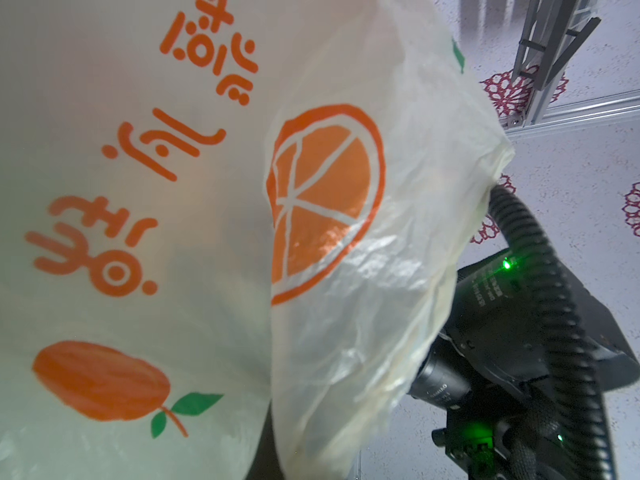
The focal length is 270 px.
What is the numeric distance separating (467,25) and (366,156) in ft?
1.899

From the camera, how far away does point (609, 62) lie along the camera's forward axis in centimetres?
55.6

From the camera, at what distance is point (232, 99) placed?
5.45 inches

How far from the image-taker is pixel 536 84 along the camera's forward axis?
1.405ft

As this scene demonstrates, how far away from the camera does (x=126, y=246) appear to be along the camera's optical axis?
12.8 cm

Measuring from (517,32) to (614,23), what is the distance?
0.449 feet

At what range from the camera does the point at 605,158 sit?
65.4 centimetres

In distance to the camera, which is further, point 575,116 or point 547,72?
point 575,116

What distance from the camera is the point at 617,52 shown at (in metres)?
0.535

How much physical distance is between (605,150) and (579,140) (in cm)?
5.0

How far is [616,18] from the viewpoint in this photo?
1.543ft

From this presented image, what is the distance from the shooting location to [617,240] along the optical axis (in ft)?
2.051

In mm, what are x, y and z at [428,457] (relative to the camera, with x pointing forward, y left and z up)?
(721, -274, -522)

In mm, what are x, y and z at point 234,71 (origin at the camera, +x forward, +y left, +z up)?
(136, 45, 82)

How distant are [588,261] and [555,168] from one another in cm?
21.0

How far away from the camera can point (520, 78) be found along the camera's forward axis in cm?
59.0

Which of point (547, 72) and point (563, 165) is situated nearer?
point (547, 72)

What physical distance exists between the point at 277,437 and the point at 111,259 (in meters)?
0.119

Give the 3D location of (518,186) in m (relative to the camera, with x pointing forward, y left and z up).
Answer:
(0.714, -0.490, 0.126)

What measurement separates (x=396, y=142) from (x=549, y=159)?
0.839 meters
